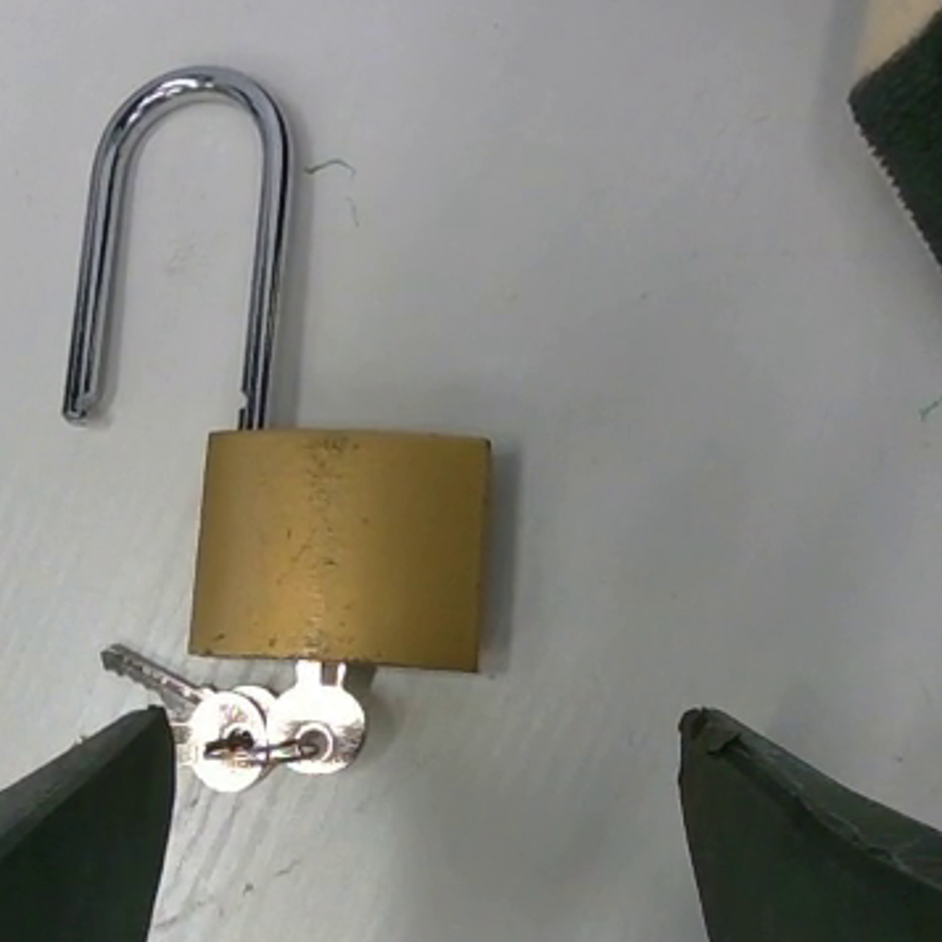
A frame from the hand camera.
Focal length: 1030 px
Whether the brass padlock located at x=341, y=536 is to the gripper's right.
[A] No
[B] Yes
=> A
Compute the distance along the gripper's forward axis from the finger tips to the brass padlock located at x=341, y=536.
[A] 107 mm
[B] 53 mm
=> B
